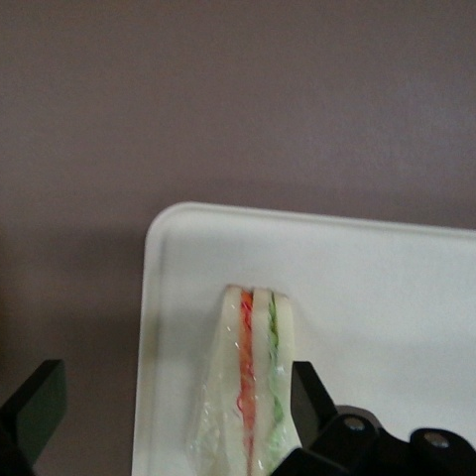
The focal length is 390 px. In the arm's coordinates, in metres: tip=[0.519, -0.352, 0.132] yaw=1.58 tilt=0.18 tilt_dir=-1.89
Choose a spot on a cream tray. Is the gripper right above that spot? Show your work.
Cream tray: pixel (405, 297)
Going straight down, the gripper lands at: (221, 294)
Offset right in the image ~ 0.129 m
Offset up in the image ~ 0.002 m
Image right, in the arm's axes = (cos(yaw), sin(yaw)) = (cos(1.58), sin(1.58)) = (-0.009, 1.000)
Image up, in the arm's axes = (-sin(yaw), cos(yaw)) = (-1.000, -0.009)
Move = offset right * image right + offset up * image up = 0.129 * (-0.009, 1.000) + 0.002 * (-1.000, -0.009) = (-0.003, 0.129) m
Goal = tip + move = (0.519, -0.352) + (-0.003, 0.129) = (0.516, -0.223) m
Length of the move = sqrt((-0.003)**2 + 0.129**2) = 0.129 m
Lined up (within 0.02 m)? 0.129 >= 0.02, so no
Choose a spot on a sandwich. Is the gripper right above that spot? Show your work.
Sandwich: pixel (253, 397)
Going straight down, the gripper lands at: (221, 294)
Offset right in the image ~ 0.024 m
Offset up in the image ~ -0.069 m
Image right, in the arm's axes = (cos(yaw), sin(yaw)) = (cos(1.58), sin(1.58)) = (-0.009, 1.000)
Image up, in the arm's axes = (-sin(yaw), cos(yaw)) = (-1.000, -0.009)
Move = offset right * image right + offset up * image up = 0.024 * (-0.009, 1.000) + (-0.069) * (-1.000, -0.009) = (0.069, 0.025) m
Goal = tip + move = (0.519, -0.352) + (0.069, 0.025) = (0.588, -0.327) m
Length of the move = sqrt(0.069**2 + 0.025**2) = 0.073 m
Lined up (within 0.02 m)? 0.073 >= 0.02, so no
